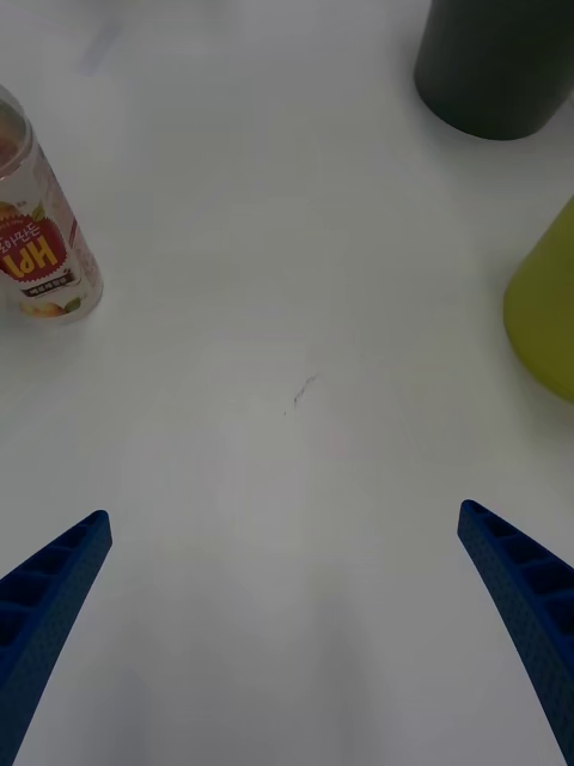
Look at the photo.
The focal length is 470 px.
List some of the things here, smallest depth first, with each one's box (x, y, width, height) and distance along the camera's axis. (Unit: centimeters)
clear juice bottle: [0, 86, 103, 236], 29.5 cm
yellow-green cup: [503, 197, 71, 204], 35.3 cm
dark green cup: [415, 0, 159, 140], 41.4 cm

